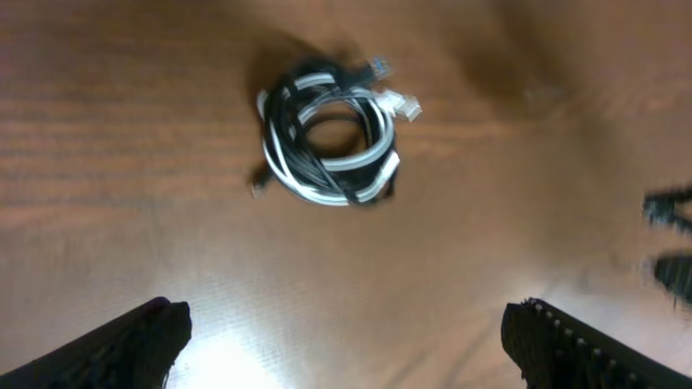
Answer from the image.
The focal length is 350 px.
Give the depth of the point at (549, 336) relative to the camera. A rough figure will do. 0.08 meters
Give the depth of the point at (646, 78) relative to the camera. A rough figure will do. 0.51 meters
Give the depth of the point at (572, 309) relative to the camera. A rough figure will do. 0.43 meters
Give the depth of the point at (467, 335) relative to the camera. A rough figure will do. 0.35 meters
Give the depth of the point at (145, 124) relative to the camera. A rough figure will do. 0.22 meters
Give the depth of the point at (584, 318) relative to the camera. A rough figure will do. 0.44 meters
